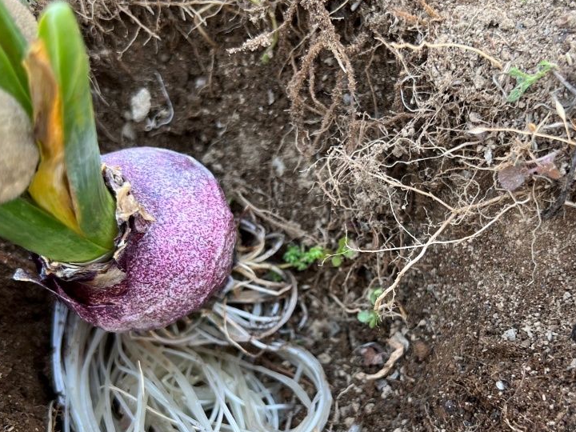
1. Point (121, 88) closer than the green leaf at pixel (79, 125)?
No.
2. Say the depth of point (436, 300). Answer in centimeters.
Approx. 27cm.
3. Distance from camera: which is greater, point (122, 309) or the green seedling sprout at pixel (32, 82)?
Point (122, 309).
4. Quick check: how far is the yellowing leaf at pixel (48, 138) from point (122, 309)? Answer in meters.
Approx. 0.09m.
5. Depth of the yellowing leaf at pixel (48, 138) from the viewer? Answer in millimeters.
Approx. 179mm.
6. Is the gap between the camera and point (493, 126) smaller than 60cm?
Yes.
